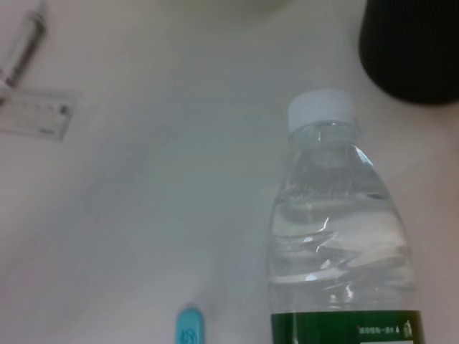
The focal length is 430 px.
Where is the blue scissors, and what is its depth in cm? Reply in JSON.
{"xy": [189, 329], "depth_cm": 22.7}
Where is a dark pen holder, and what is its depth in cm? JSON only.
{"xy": [412, 46], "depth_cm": 20.8}
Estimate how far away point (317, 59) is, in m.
0.270
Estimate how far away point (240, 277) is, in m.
0.237
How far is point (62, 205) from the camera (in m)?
0.265
